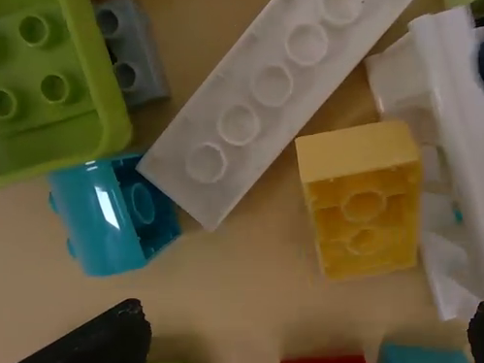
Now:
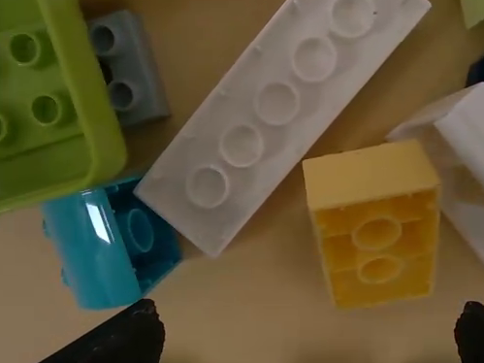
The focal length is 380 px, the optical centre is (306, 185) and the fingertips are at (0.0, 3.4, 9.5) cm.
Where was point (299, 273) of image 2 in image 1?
[292, 247]
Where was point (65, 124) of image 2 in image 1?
[72, 102]
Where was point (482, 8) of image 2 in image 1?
out of view
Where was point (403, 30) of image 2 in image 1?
[390, 17]
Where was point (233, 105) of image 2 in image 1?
[230, 86]
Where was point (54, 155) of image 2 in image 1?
[61, 132]
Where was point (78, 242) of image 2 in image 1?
[83, 213]
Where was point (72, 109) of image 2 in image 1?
[79, 88]
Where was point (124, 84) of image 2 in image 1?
[128, 66]
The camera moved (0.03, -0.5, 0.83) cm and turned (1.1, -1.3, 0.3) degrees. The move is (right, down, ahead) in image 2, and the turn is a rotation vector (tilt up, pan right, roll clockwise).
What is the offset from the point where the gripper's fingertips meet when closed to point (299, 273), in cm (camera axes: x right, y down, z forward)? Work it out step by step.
Match in image 1: (292, 247)
Lens distortion: small
Corrected for the turn = (292, 247) rotated by (-1.1, 1.3, -0.3) degrees = (301, 255)
Shift in y = 255 - 273 = -18 px
Pixels from centre = 255 - 185 = 70 px
Depth = (focal length × move down - pixels from centre × move ahead) / shift = (380 × (-0.5) - 70 × 0.83) / (-18) = (-190 - 58.1) / (-18) = -248.1 / (-18) = 13.8 cm
Right of the camera = (x - centre x) × depth / focal length = (299 - 306) × 13.8 / 380 = -0.3 cm
Down from the camera = (y - centre y) × depth / focal length = (273 - 185) × 13.8 / 380 = 3.2 cm
Offset = (right, down, depth) - fingertips = (-0.3, 3.2, 13.8) - (0.0, 3.4, 9.5) = (-0.3, -0.2, 4.3) cm
Would closing now pinch that exact spot? no
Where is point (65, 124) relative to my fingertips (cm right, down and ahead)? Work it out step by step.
Match in image 1: (72, 102)
Lens distortion: small
Corrected for the turn = (72, 102) rotated by (-1.1, 1.3, -0.3) degrees = (84, 112)
Shift in x = 84 - 65 = 19 px
Pixels from centre = 84 - 306 = -222 px
Depth = (focal length × move right - pixels from centre × move ahead) / shift = (380 × 0.03 - (-222) × 0.83) / 19 = (11.4 - (-184.26)) / 19 = 195.66 / 19 = 10.3 cm
Right of the camera = (x - centre x) × depth / focal length = (65 - 306) × 10.3 / 380 = -6.5 cm
Down from the camera = (y - centre y) × depth / focal length = (124 - 185) × 10.3 / 380 = -1.7 cm
Offset = (right, down, depth) - fingertips = (-6.5, -1.7, 10.3) - (0.0, 3.4, 9.5) = (-6.5, -5.1, 0.8) cm
Would closing now pinch that exact spot? no
